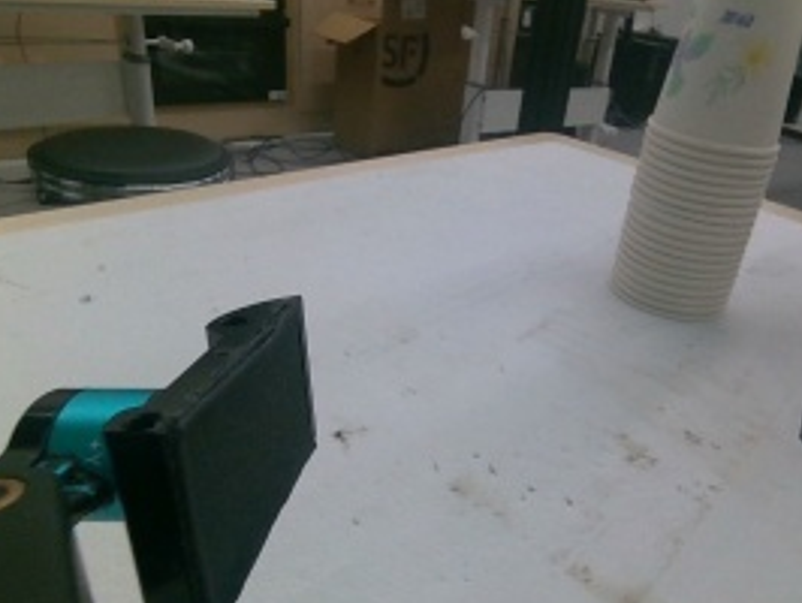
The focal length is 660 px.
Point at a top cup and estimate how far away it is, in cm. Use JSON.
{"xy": [725, 94], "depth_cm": 32.3}
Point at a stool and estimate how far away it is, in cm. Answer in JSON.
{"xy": [94, 164], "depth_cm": 104.8}
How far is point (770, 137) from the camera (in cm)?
33.6
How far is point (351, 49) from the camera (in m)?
2.609
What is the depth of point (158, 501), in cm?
6.3
